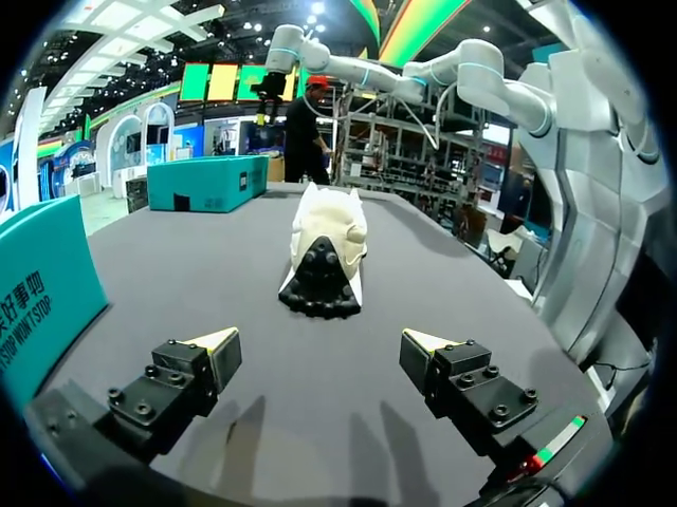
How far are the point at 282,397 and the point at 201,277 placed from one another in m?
0.20

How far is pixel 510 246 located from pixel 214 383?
228.9 cm

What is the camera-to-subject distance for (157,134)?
3686 mm

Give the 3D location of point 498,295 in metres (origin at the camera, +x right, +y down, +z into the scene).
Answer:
(0.276, 0.070, 0.288)

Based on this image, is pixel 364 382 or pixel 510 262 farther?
pixel 510 262

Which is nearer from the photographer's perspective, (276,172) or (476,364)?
(476,364)

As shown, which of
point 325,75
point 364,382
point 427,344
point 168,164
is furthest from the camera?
point 325,75

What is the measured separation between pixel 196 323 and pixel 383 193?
1.03 metres

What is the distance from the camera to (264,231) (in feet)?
1.43

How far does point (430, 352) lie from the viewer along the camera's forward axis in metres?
0.08

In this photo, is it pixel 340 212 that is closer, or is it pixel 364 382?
pixel 364 382

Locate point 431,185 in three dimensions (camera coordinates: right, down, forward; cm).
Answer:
(123.1, -83.2, 247.6)

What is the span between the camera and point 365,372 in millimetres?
167

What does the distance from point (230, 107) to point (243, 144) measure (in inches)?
42.87

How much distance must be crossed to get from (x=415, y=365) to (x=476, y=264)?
0.40m

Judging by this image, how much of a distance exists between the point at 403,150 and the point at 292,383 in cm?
269.1

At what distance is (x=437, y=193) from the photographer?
2.45 meters

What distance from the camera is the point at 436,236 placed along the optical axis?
0.53 metres

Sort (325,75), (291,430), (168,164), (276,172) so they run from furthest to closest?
1. (276,172)
2. (325,75)
3. (168,164)
4. (291,430)

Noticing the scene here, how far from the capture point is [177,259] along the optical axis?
0.29 meters

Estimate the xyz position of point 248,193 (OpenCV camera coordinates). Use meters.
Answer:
(-0.259, -0.185, 0.650)

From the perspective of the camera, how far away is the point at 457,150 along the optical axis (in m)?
2.27

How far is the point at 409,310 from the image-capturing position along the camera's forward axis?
0.25m
